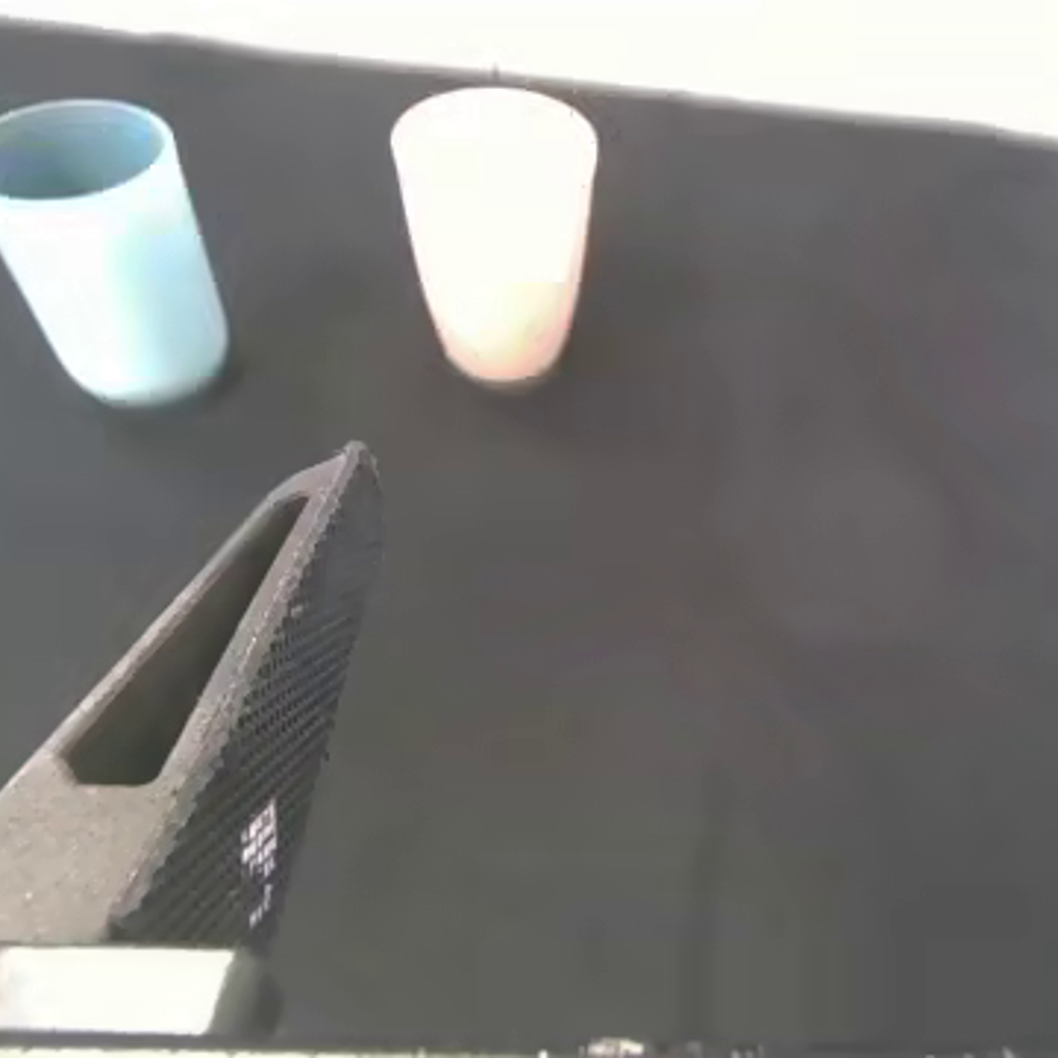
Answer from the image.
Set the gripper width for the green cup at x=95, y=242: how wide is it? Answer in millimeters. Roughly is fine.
69 mm
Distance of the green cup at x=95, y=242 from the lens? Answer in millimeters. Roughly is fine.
341 mm
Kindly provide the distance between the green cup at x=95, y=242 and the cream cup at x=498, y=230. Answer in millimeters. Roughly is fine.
144 mm
